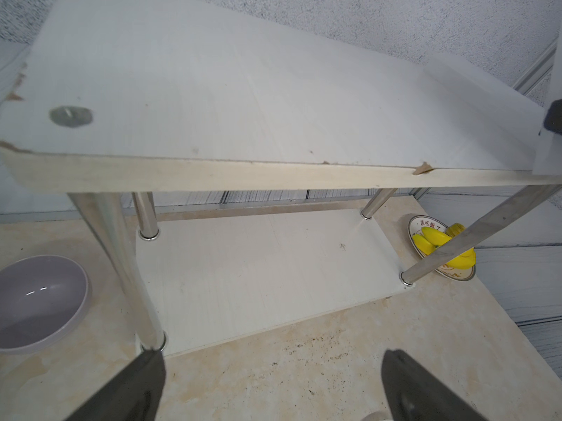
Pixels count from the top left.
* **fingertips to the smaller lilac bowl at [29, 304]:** 15.1 inches
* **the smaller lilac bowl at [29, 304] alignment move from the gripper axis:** 12.3 inches left and 5.6 inches down
